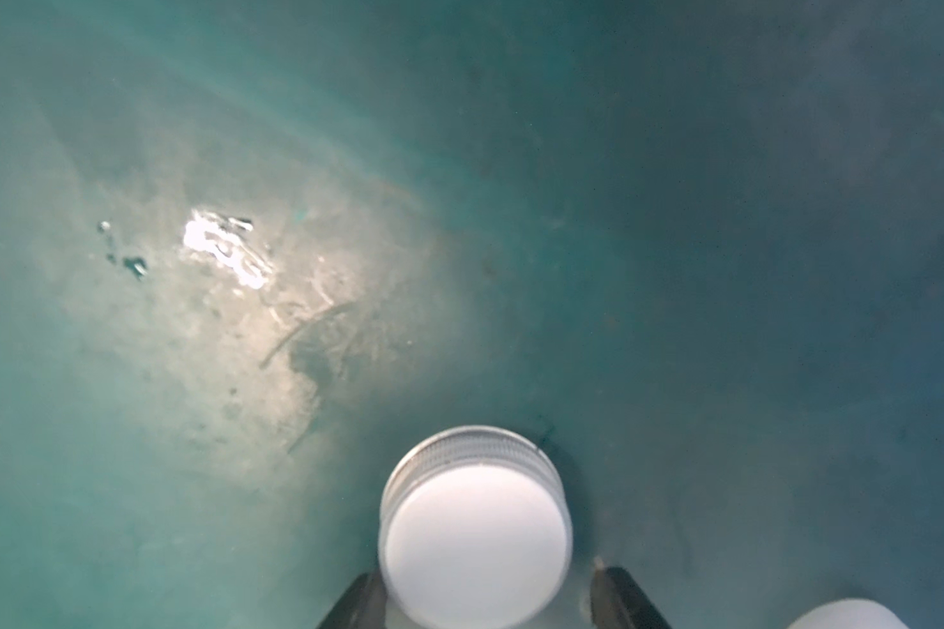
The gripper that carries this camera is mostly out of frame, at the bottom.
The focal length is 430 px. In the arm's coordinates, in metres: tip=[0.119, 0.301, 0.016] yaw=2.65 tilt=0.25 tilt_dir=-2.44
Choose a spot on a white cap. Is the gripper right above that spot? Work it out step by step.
White cap: at (475, 523)
Where the gripper would land: (484, 599)
Gap right in the picture ≈ -0.003 m
Gap up in the picture ≈ 0.022 m
Picture right, in the arm's axes = (cos(yaw), sin(yaw)) = (cos(2.65), sin(2.65)) = (-0.882, 0.472)
Picture up, in the arm's axes = (-sin(yaw), cos(yaw)) = (-0.472, -0.882)
Move = gap right × picture right + gap up × picture up = -0.003 × (-0.882, 0.472) + 0.022 × (-0.472, -0.882) = (-0.008, -0.021) m
Goal = tip + move = (0.119, 0.301) + (-0.008, -0.021) = (0.111, 0.280) m
Length of the move = √((-0.008)² + (-0.021)²) = 0.022 m
Lined up (within 0.02 m)? 0.022 ≥ 0.02, so no
